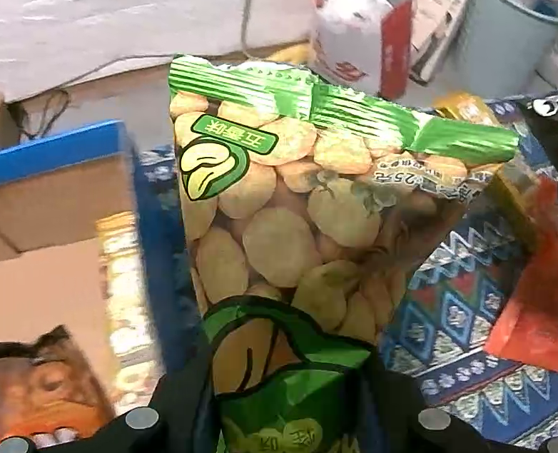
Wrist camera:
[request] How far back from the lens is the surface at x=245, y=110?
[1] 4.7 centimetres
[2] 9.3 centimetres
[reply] 2
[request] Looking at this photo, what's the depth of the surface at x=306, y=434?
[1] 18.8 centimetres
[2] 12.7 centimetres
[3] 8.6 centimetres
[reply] 3
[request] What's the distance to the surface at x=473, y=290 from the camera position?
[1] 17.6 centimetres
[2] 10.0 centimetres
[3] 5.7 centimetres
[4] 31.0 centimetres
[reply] 4
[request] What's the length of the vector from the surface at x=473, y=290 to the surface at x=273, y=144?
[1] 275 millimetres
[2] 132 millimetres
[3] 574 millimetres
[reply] 1
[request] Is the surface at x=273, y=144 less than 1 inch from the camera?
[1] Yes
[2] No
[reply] 2
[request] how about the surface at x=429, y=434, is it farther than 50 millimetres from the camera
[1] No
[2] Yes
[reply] 2
